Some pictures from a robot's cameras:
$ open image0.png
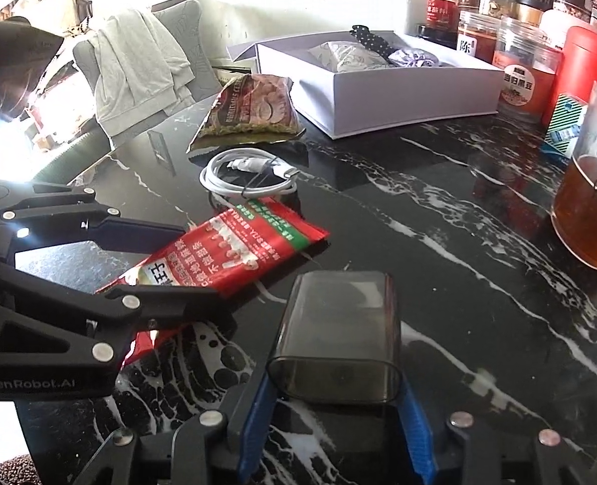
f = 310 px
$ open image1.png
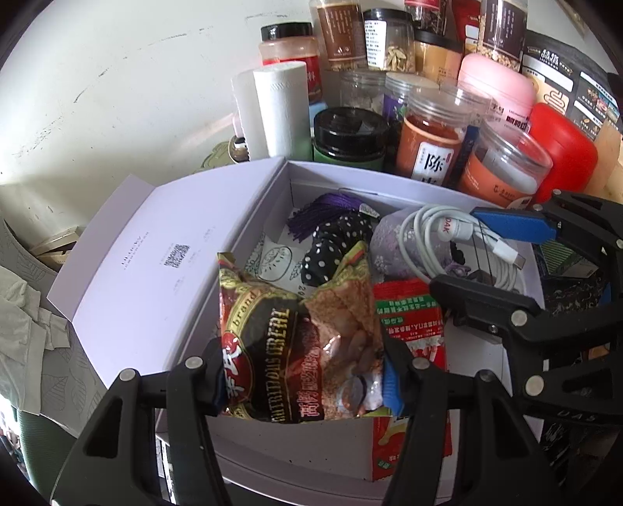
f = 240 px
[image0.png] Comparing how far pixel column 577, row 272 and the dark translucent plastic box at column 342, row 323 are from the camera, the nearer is the dark translucent plastic box at column 342, row 323.
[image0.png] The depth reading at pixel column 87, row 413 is 11.6 centimeters.
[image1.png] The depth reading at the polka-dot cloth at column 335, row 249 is 14.4 centimeters.
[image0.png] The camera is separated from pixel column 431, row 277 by 15.1 centimeters.
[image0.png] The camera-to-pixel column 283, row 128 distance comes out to 24.3 centimeters.
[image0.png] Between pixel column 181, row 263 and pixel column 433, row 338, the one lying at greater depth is pixel column 181, row 263.
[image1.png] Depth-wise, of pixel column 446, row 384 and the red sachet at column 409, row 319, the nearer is pixel column 446, row 384.
